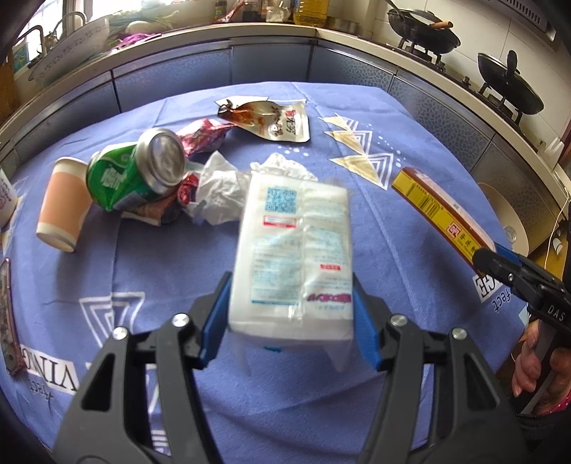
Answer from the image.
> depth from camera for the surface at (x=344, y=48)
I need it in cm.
The depth is 59.8 cm.
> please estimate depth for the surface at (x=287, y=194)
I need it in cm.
Close to 12.0 cm.
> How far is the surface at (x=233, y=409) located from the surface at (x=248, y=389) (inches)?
I get 0.8 in.
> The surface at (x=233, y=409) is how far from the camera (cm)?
That's 11.0 cm.
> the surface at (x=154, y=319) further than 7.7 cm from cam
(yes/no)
Yes.
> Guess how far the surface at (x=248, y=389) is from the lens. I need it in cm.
Looks like 12.1 cm.
